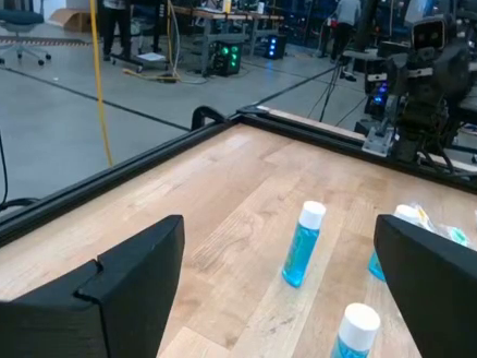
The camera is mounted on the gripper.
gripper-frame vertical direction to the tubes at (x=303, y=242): down
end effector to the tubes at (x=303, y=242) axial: 21.3 centimetres
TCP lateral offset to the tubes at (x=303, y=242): 4.7 centimetres right
